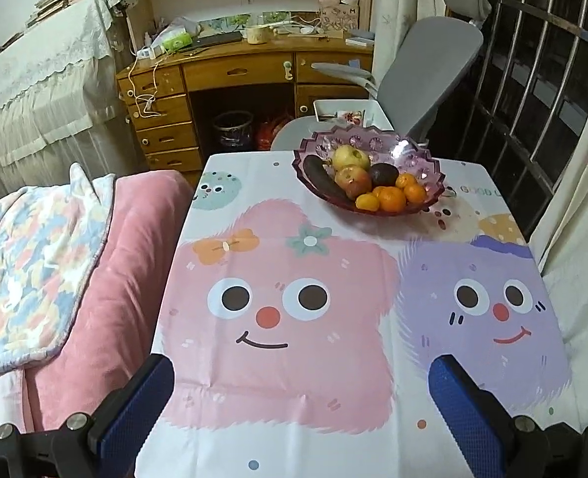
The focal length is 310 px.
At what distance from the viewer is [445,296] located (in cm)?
42.1

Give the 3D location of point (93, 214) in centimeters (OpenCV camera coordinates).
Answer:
(-58.3, -8.6, 75.0)

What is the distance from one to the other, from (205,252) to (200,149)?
1168mm

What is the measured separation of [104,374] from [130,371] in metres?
0.067

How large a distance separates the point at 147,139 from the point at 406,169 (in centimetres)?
134.8

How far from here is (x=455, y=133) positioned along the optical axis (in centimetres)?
99.2

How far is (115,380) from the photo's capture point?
0.501m

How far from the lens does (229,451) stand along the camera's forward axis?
0.965ft

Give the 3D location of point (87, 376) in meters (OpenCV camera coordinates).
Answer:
(-0.423, 0.266, 0.467)

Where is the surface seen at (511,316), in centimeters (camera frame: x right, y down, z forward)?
(35.2, 11.5, 38.9)

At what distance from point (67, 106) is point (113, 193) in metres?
0.812

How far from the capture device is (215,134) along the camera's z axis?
5.373ft

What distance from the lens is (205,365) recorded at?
14.48 inches

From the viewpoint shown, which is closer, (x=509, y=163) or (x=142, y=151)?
(x=509, y=163)

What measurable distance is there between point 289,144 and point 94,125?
1002mm

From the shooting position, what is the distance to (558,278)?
0.387m

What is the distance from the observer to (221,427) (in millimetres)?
314

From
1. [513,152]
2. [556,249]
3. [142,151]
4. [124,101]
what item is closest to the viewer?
[556,249]

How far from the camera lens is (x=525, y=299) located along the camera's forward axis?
406 mm

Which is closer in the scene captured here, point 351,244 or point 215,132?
point 351,244

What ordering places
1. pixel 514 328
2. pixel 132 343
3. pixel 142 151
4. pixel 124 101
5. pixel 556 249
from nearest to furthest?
pixel 514 328 → pixel 556 249 → pixel 132 343 → pixel 124 101 → pixel 142 151

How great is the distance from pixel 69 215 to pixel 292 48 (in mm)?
1045

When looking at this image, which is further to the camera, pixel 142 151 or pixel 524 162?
pixel 142 151
